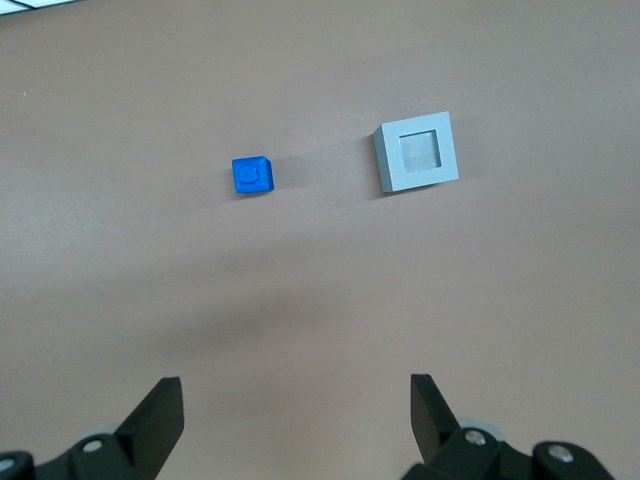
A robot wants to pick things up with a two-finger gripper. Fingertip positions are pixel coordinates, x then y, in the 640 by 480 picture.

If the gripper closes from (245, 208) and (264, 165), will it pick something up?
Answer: No

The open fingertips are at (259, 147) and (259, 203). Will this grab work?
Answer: Yes

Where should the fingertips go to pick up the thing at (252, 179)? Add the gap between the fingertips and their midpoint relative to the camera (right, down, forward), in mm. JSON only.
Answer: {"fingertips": [[229, 177], [277, 174]], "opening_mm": 66, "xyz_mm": [-99, -90, 537]}

